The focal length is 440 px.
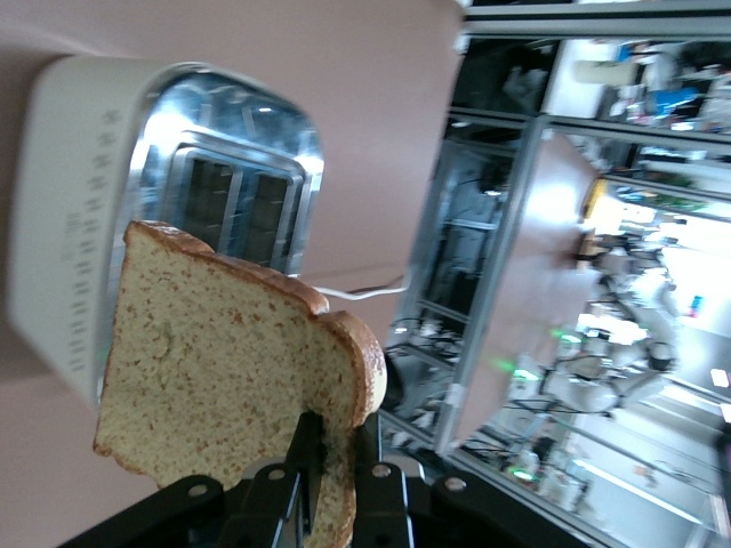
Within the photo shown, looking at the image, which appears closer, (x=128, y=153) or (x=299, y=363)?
(x=299, y=363)

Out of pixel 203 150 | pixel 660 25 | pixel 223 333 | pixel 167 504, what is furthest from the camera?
pixel 660 25

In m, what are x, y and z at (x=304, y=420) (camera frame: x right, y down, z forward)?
(-0.022, 0.049, 0.150)

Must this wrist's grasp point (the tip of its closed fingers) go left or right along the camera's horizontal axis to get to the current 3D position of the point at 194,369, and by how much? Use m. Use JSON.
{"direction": "left", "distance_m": 0.057}

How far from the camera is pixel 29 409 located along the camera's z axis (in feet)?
1.31

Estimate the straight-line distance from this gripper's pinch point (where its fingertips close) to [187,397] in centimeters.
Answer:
6.2

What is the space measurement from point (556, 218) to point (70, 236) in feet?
5.67

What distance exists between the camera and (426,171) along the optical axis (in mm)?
816

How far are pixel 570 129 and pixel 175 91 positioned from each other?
4.312ft

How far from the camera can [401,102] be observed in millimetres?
694

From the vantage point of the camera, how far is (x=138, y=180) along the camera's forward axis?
0.24 meters

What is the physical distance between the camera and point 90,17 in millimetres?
344

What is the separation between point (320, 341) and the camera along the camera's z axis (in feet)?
0.48

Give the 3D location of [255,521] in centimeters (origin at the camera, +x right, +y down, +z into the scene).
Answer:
(-2.3, 5.1, 9.1)

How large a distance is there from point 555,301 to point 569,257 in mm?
232

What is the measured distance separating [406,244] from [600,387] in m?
1.48

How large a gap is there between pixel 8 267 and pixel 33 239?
0.194 feet

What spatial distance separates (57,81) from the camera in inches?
11.90

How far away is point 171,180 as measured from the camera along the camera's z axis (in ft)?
0.84

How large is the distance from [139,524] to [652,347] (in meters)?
2.42

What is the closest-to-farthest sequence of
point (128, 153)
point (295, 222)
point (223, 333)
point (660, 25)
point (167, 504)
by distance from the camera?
1. point (167, 504)
2. point (223, 333)
3. point (128, 153)
4. point (295, 222)
5. point (660, 25)

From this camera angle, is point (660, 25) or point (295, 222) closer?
point (295, 222)

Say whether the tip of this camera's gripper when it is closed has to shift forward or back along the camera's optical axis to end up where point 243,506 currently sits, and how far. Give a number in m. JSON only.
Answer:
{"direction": "back", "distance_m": 0.064}

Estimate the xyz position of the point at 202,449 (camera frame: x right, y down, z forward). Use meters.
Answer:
(-0.065, 0.068, 0.172)

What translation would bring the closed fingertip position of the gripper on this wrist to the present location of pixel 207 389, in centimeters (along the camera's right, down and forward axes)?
(-5.1, -1.6, 0.5)

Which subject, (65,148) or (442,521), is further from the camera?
(65,148)

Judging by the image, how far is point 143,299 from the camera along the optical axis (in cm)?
18.1
